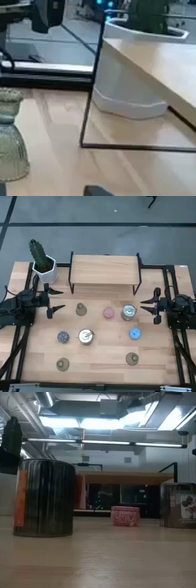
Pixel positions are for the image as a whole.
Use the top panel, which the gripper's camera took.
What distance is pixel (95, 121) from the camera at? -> 0.634 meters
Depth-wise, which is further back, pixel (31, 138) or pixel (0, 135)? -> pixel (31, 138)
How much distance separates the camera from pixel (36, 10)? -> 0.546 meters
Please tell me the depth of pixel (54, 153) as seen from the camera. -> 0.512 meters
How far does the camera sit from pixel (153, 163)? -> 0.535 meters
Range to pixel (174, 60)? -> 0.431 meters
